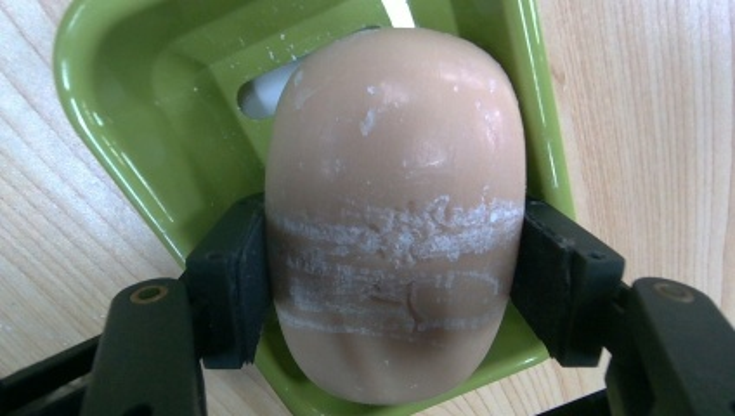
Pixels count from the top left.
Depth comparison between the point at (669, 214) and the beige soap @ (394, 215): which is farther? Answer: That's the point at (669, 214).
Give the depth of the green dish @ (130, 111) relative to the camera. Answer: That's 8.2 centimeters.
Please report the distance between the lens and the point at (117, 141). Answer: It's about 7.6 centimeters away.
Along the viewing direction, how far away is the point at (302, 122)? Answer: 7.1 centimeters, roughly.
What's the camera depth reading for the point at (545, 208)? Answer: Approximately 8.5 centimeters.
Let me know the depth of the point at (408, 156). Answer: About 6.7 centimeters.
